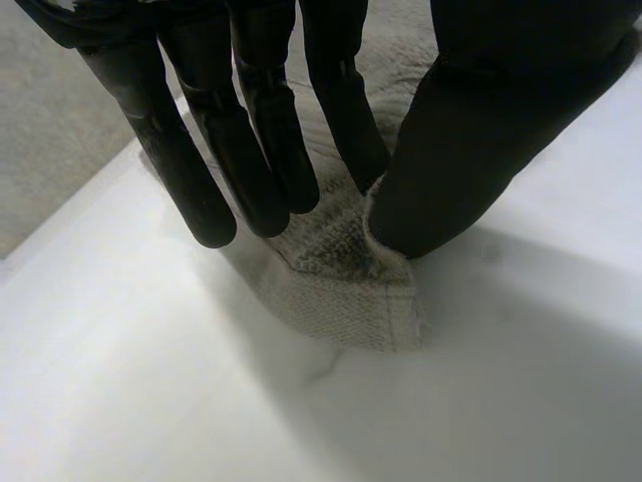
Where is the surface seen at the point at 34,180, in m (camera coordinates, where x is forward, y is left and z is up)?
(0.532, 0.392, 0.087)

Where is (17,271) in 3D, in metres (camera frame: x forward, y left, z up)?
(0.450, 0.351, -0.032)

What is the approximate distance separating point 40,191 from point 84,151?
8.0 centimetres

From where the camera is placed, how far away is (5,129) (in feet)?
1.64

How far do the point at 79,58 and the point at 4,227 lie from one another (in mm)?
249

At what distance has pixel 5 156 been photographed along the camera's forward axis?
50.8 cm

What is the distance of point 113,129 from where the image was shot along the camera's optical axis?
1.852 ft

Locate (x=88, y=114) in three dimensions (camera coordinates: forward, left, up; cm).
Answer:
(54.3, 32.4, 18.0)

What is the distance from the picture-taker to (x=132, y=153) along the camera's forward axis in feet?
1.75

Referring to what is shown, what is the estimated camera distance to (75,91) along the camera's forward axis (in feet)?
1.73

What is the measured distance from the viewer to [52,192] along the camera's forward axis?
54.6cm

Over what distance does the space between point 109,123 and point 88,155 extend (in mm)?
55

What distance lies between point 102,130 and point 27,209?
14.9 cm

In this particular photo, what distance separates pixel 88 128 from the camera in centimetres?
54.8

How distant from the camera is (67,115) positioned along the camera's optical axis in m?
0.53

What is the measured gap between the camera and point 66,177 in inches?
21.65
